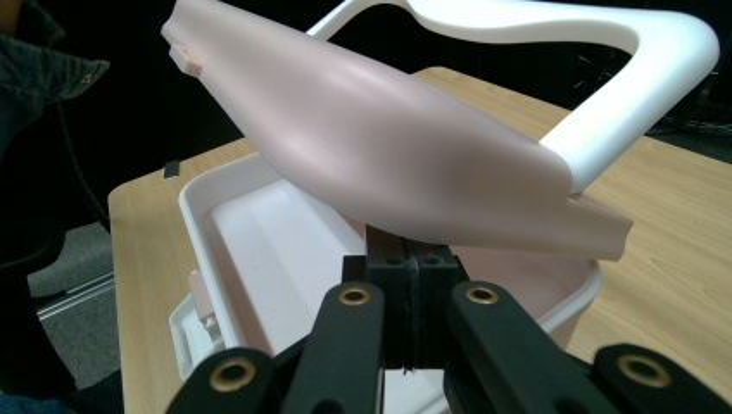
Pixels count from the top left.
distant one of the surface at <648, 140>, the surface at <720, 145> - The surface at <720, 145>
distance camera to the surface at <624, 299> - 28.9 centimeters
range the surface at <693, 276> to the surface at <720, 145> - 159.1 centimeters
more distant of the surface at <133, 314> / the surface at <527, 237> - The surface at <133, 314>
the surface at <693, 276> camera depth - 29.6 centimeters
the surface at <582, 349> depth estimate - 26.4 centimeters
est. distance the surface at <133, 314> to the surface at <648, 140> - 58.9 centimeters
